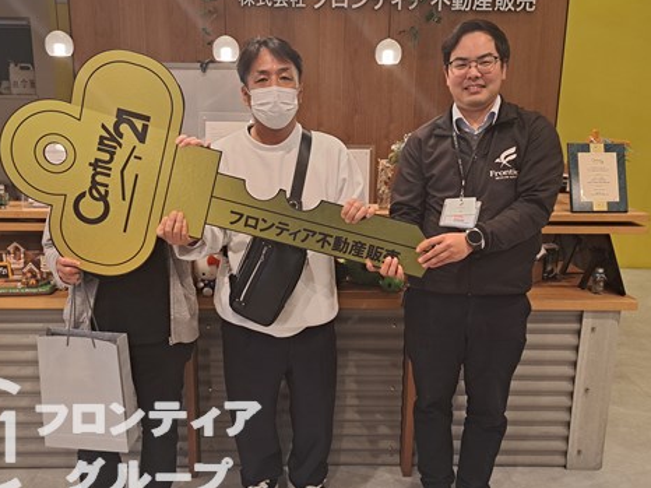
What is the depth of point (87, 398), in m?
1.760
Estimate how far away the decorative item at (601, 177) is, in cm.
224.8
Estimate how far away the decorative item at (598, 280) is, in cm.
251.6
